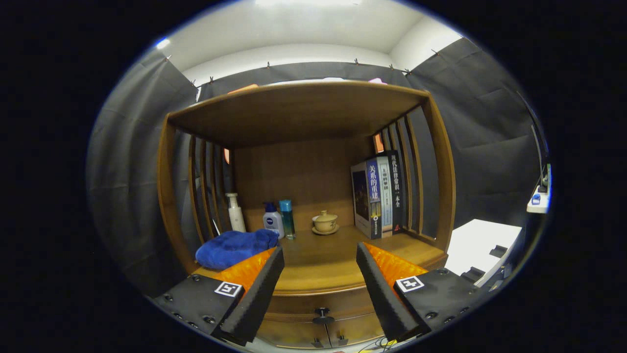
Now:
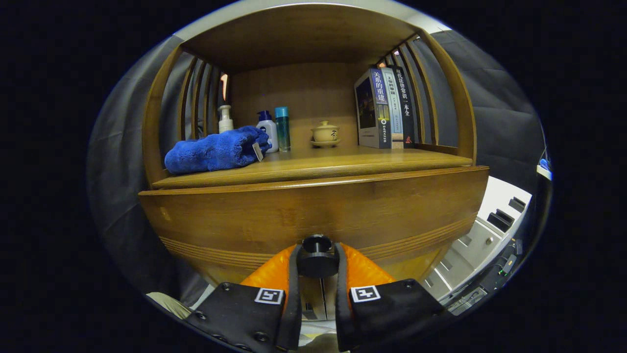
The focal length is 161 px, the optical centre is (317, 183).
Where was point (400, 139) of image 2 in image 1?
[390, 229]
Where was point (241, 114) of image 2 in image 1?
[246, 196]
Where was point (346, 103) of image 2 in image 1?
[343, 184]
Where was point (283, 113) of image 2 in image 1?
[287, 208]
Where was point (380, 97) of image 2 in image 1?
[374, 195]
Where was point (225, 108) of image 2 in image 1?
[233, 196]
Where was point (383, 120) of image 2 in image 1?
[375, 217]
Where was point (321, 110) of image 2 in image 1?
[320, 190]
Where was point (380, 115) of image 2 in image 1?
[373, 213]
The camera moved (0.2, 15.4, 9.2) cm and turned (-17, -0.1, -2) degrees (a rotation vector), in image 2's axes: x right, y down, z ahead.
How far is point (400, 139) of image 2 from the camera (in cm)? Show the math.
Match in image 1: (390, 229)
Lens distortion: too large to triangulate
Depth ≈ 34.3 cm
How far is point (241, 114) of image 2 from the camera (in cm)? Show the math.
Match in image 1: (246, 196)
Lens distortion: too large to triangulate
Depth ≈ 46.2 cm
